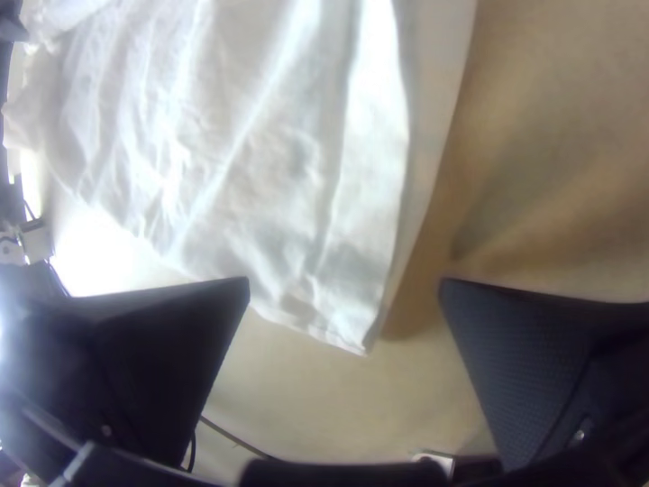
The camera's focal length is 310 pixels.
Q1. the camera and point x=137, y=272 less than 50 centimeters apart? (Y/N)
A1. Y

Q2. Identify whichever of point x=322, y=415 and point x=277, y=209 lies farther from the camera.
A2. Point x=322, y=415

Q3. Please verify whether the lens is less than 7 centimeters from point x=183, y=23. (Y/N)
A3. N

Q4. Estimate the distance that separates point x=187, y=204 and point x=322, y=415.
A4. Approx. 15.7 centimeters

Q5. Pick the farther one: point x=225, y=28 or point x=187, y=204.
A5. Point x=187, y=204

